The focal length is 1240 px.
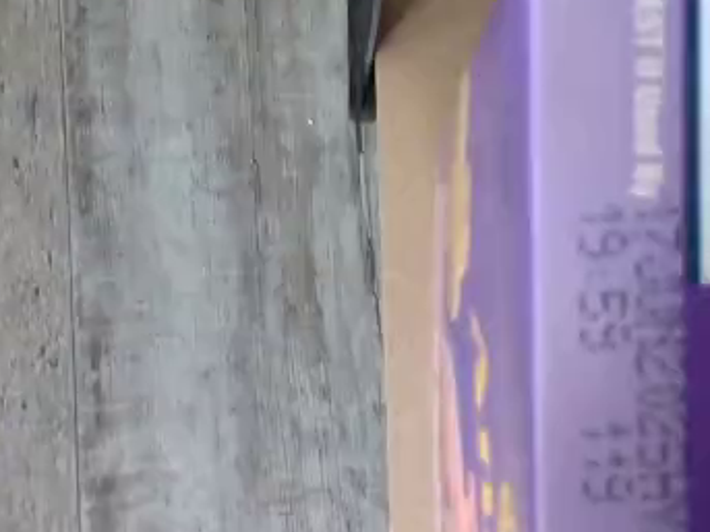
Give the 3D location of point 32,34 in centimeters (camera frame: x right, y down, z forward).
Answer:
(-9.6, -6.9, 37.3)

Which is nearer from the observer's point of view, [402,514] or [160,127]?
[402,514]

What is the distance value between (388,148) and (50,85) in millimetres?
123

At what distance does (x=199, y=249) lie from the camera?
0.374m

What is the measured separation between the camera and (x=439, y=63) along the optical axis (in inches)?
11.93

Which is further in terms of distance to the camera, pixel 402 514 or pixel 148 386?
pixel 148 386

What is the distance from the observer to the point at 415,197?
0.993 feet

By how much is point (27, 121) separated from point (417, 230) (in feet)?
0.448

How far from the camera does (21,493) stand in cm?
37.1

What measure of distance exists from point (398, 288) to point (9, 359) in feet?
0.436

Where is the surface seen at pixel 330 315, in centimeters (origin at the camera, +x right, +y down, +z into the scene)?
(-0.7, 1.5, 37.5)

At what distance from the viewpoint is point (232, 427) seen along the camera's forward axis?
37.4 centimetres

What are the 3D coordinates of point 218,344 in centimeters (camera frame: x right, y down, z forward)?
(-4.1, 2.3, 37.4)

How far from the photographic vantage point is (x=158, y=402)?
1.224ft

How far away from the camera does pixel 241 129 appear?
14.76 inches

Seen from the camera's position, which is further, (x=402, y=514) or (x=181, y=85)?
(x=181, y=85)

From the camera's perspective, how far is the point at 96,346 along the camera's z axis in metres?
0.373

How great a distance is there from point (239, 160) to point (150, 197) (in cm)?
2.9

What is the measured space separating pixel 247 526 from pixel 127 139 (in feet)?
0.395

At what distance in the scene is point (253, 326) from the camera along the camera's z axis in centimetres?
37.4

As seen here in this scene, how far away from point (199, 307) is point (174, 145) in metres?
0.049
